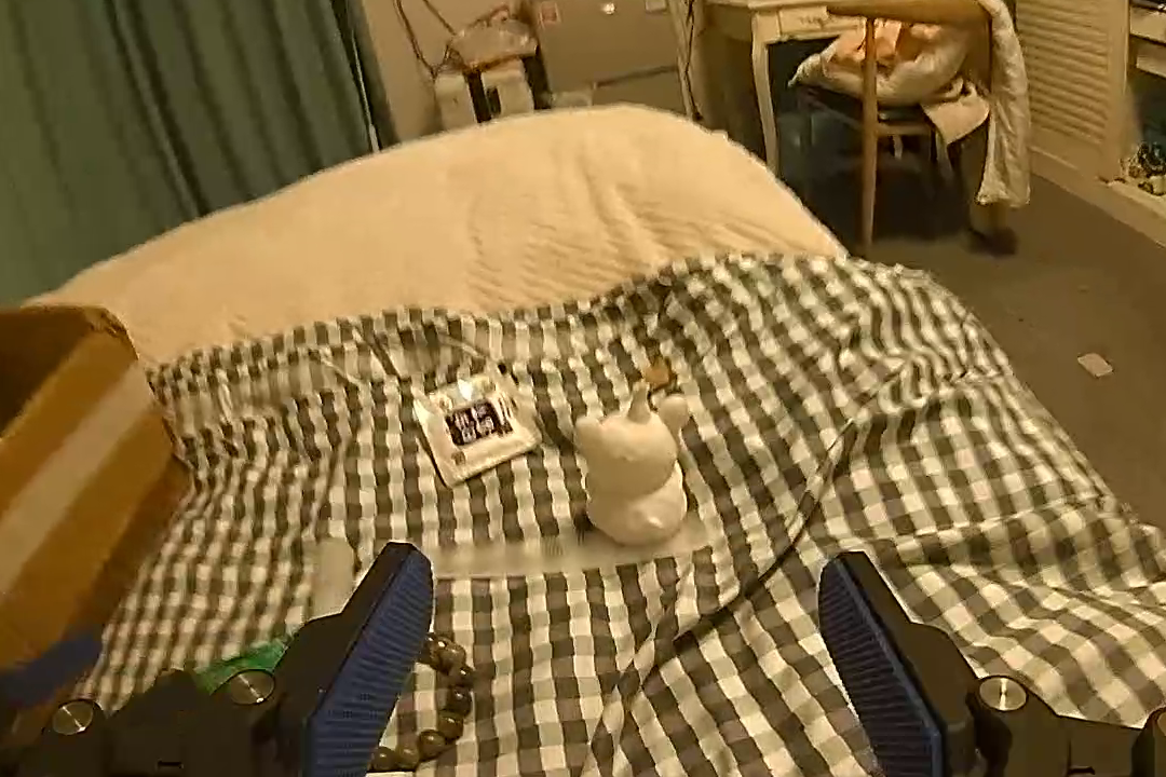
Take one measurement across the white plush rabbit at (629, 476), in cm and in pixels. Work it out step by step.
Real size: about 7.1 cm
Opposite edges: (628, 544), (632, 398)
Size in the image = sqrt((632 - 628)^2 + (544 - 398)^2) = 146 px
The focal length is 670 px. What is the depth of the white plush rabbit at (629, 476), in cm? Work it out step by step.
Depth = focal length * real size / size in the image = 670 * 7.1 / 146 = 32.6 cm
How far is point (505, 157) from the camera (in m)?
0.585
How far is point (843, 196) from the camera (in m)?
1.990
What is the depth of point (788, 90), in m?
1.836
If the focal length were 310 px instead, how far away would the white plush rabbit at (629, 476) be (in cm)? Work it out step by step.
Depth = focal length * real size / size in the image = 310 * 7.1 / 146 = 15.1 cm
